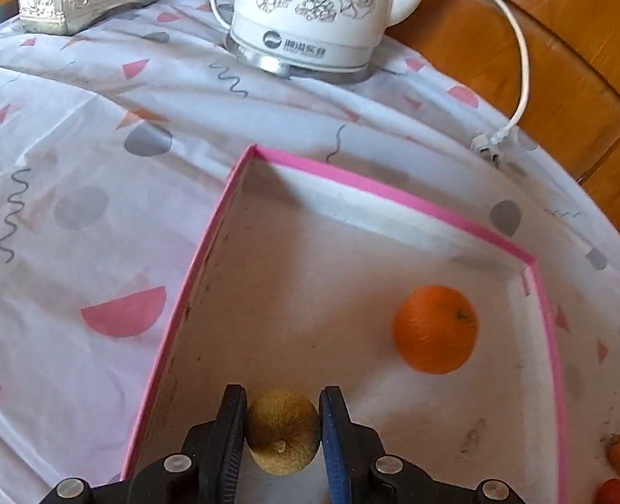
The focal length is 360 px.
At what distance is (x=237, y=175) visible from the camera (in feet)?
0.53

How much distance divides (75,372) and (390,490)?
0.12m

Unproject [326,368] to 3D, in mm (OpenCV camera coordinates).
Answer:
(7, 49, 145)

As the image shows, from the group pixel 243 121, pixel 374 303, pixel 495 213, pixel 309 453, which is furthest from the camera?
pixel 495 213

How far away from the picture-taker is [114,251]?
0.15m

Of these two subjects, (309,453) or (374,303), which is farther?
(374,303)

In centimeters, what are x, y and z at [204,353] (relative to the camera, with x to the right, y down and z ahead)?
(-4.2, 4.0, 13.3)

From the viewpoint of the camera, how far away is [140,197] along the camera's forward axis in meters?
0.17

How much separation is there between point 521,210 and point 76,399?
31.8 centimetres

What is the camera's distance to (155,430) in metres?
0.11

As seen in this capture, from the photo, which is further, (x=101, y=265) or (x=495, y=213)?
(x=495, y=213)

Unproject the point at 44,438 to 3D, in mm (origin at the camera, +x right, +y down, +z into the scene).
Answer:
(-100, 67, 92)

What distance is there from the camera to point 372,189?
0.19m

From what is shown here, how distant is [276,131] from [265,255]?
104 mm

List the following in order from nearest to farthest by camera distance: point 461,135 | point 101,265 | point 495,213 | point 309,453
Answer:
1. point 309,453
2. point 101,265
3. point 495,213
4. point 461,135

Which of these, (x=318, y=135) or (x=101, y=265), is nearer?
(x=101, y=265)

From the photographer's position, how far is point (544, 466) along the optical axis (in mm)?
130

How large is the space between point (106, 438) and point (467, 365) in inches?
6.82

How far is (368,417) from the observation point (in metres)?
0.14

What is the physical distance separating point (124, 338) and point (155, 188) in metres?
0.09

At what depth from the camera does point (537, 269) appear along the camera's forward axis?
0.642 ft

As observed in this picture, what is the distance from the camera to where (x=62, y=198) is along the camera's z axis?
0.525 ft
